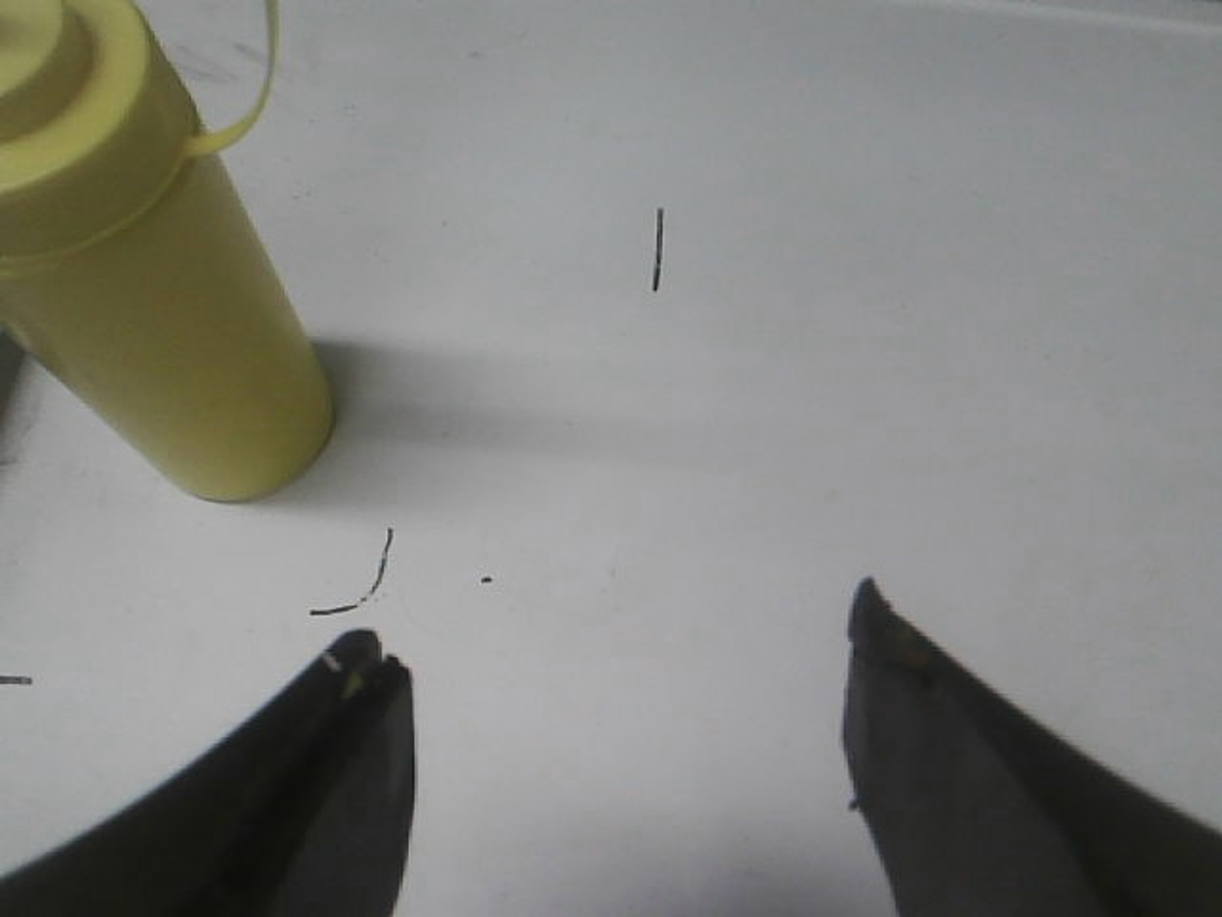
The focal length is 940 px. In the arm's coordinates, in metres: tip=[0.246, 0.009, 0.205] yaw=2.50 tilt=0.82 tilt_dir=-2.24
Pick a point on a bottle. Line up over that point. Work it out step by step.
Bottle: at (142, 291)
Going straight down, the gripper lands at: (607, 818)
Offset right in the picture: about -0.104 m
Offset up in the picture: about 0.099 m
Picture right, in the arm's axes = (cos(yaw), sin(yaw)) = (cos(2.50), sin(2.50)) = (-0.801, 0.598)
Picture up, in the arm's axes = (-sin(yaw), cos(yaw)) = (-0.598, -0.801)
Move = offset right * picture right + offset up * picture up = -0.104 * (-0.801, 0.598) + 0.099 * (-0.598, -0.801) = (0.024, -0.141) m
New position = tip + move = (0.246, 0.009) + (0.024, -0.141) = (0.270, -0.132) m
Length of the move = sqrt(0.024^2 + (-0.141)^2) = 0.143 m
Lined up before the move (within 0.02 m)? 0.143 >= 0.02, so no
